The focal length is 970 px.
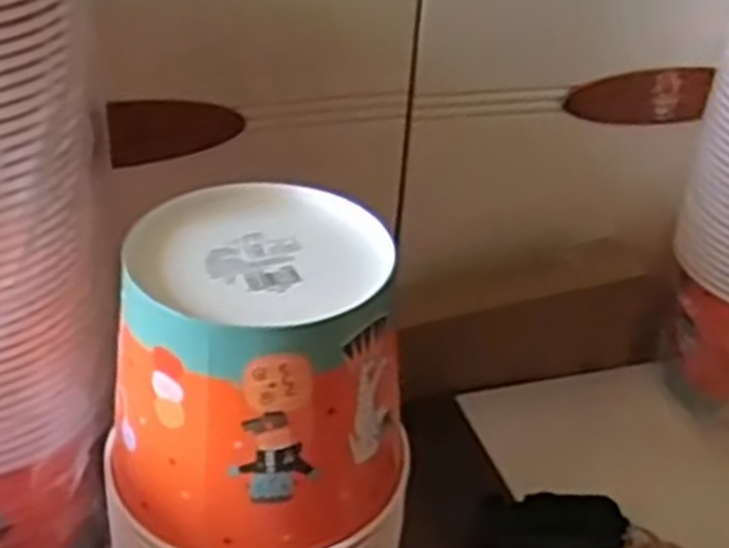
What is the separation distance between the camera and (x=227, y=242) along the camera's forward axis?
50.1cm

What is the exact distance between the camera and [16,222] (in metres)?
0.493

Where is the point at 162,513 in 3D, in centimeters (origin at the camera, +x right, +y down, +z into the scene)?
(-10.0, 11.9, 49.3)

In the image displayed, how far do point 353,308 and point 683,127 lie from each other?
493 mm

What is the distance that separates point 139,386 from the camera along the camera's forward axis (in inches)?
18.45

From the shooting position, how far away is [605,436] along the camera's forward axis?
934mm

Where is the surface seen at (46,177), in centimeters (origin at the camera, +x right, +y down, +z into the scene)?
(-16.2, -5.0, 49.8)

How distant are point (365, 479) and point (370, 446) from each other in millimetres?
24

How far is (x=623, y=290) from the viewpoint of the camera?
882 millimetres

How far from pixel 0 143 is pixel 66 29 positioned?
66mm

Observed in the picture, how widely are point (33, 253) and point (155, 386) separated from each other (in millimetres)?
113

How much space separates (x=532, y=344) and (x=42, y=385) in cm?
48.2

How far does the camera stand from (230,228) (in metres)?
0.507

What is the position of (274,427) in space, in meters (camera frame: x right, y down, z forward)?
(-0.041, 0.070, 0.452)

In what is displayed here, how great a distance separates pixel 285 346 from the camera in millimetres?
433

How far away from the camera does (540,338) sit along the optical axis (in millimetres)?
901

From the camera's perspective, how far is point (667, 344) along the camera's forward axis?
914mm
